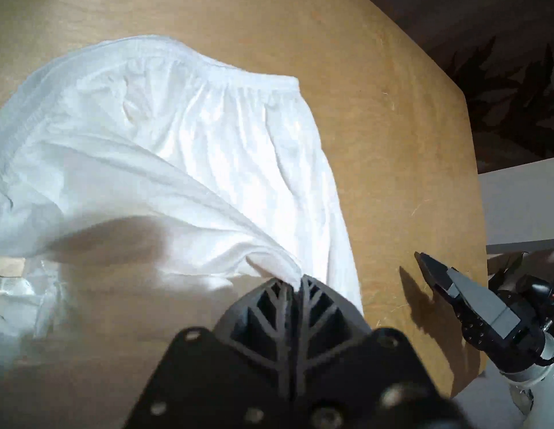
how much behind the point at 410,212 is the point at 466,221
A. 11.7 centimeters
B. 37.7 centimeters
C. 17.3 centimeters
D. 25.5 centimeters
A
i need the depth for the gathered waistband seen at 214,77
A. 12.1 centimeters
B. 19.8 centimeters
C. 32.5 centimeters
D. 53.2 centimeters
B
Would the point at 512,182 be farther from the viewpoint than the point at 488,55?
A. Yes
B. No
B
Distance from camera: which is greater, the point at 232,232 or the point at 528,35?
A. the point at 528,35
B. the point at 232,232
A
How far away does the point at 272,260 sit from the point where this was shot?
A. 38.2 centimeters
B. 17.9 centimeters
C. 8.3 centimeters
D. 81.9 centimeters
B
